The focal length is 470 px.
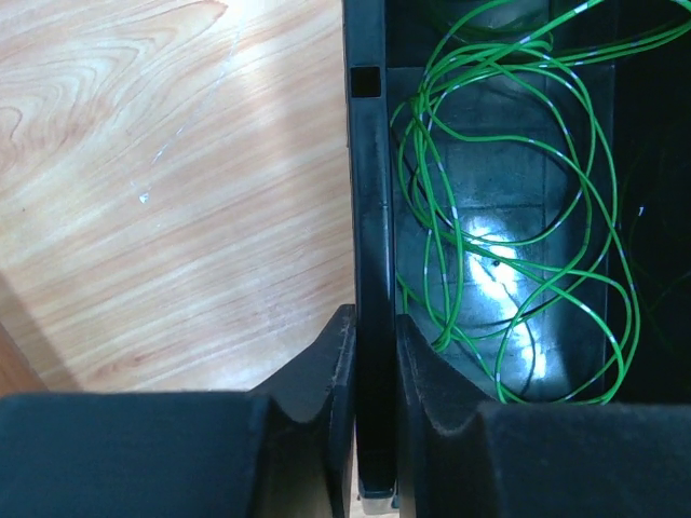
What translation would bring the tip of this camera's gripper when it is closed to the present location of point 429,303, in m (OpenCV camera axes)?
(0.023, -0.002, 0.035)

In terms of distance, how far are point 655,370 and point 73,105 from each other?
0.237 metres

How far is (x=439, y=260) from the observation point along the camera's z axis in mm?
183

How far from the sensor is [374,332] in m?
0.116

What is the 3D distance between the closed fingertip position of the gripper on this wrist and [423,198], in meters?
0.057

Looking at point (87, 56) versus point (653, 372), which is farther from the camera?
point (87, 56)

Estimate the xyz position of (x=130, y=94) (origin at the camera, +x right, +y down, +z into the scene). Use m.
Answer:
(-0.082, -0.063, 0.184)

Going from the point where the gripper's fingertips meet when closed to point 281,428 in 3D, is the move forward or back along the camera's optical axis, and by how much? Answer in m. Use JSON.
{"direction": "back", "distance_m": 0.108}

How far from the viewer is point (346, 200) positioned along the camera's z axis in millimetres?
188

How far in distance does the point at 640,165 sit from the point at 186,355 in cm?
19.1

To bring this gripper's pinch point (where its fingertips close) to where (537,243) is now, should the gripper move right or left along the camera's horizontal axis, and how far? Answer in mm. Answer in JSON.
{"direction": "right", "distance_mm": 66}

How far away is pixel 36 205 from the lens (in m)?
0.190

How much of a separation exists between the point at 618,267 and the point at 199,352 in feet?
0.565

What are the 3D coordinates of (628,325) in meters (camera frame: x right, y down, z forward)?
(0.108, 0.025, 0.168)

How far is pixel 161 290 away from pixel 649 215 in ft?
0.617

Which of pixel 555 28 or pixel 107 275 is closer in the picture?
pixel 555 28

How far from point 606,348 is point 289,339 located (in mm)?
131

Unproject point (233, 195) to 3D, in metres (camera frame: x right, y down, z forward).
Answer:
(-0.044, -0.025, 0.189)

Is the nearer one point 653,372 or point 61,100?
point 653,372

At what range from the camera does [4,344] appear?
0.632 ft

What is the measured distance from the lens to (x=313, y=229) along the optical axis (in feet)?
0.623

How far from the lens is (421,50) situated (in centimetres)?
17.2

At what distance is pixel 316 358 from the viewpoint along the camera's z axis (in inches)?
3.97

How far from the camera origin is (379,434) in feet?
0.388
